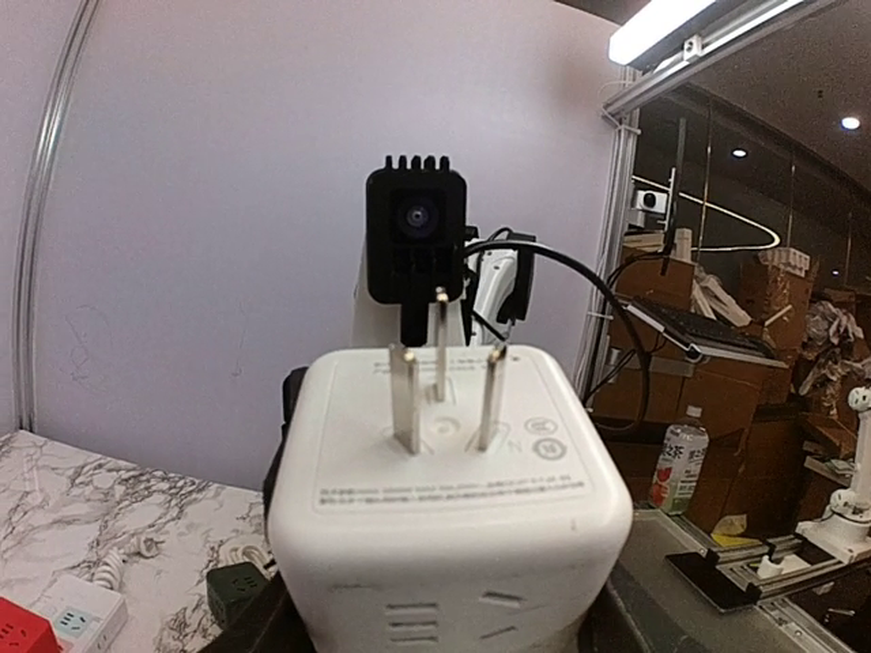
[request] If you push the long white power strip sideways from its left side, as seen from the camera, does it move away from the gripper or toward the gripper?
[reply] toward the gripper
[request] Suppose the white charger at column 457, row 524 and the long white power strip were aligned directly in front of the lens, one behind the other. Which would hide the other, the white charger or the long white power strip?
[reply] the white charger
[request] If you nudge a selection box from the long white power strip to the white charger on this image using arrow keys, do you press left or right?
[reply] right
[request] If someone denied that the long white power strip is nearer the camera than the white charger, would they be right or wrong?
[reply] right
